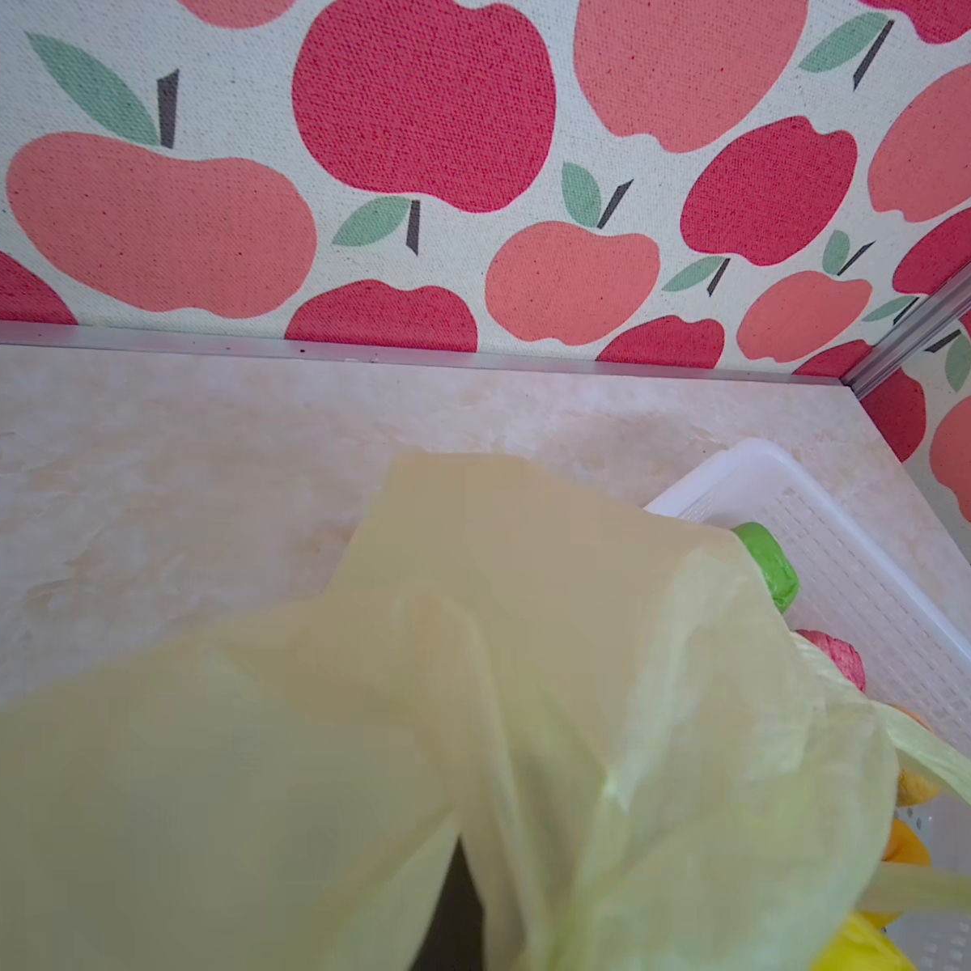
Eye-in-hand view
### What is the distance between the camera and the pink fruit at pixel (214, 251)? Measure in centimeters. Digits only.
41.3

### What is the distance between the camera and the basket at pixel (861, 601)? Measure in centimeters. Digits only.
42.9

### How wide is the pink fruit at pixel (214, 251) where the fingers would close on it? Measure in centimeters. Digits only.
11.7

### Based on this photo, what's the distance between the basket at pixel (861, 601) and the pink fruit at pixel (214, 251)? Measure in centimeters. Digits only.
56.3

